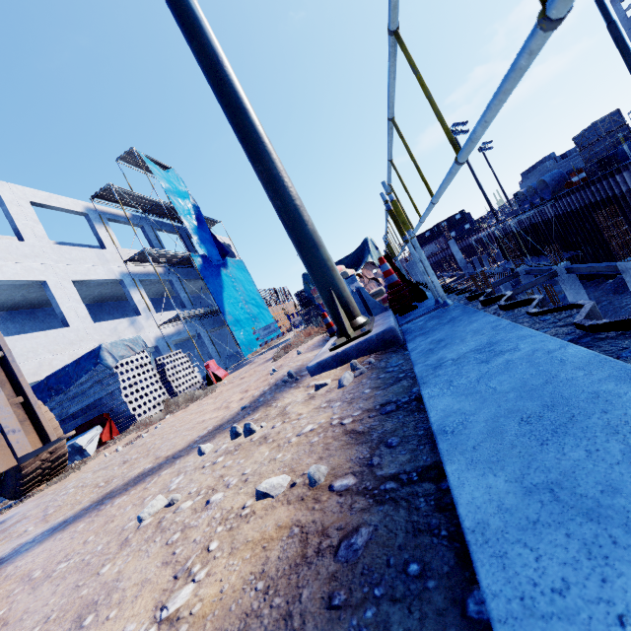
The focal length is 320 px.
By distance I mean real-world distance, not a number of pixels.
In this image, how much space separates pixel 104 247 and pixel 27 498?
14.6m

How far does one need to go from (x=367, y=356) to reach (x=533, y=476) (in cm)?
228

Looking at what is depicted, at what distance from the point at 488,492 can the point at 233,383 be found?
8.33 metres

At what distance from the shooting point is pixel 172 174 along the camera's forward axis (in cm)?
2373

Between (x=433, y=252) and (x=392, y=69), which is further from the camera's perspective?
(x=433, y=252)

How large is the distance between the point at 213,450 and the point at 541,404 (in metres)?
2.29

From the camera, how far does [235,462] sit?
6.34 ft

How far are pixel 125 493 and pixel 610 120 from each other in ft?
82.7

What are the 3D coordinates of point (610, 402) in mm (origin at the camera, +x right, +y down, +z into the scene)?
(769, 227, 822)

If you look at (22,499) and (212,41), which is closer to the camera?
(212,41)

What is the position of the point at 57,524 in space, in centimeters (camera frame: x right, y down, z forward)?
(-225, 182, 276)

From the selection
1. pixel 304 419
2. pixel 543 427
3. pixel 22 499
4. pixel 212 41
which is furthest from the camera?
pixel 22 499

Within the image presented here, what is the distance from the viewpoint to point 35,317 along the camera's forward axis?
52.7ft

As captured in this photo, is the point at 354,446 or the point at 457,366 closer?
the point at 354,446

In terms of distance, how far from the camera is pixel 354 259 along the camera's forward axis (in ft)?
31.0

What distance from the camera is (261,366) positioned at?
8.73 metres

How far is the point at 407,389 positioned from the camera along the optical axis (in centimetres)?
168

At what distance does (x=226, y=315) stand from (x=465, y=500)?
2158cm

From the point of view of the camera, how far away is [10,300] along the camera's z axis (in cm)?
1424

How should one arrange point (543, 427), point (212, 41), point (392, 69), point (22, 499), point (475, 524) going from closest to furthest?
point (475, 524)
point (543, 427)
point (392, 69)
point (212, 41)
point (22, 499)

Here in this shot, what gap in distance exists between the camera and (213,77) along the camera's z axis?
3652 mm

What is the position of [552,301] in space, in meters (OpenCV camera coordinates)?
(6.19, -0.37, 8.23)

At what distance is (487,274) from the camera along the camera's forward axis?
28.3 meters
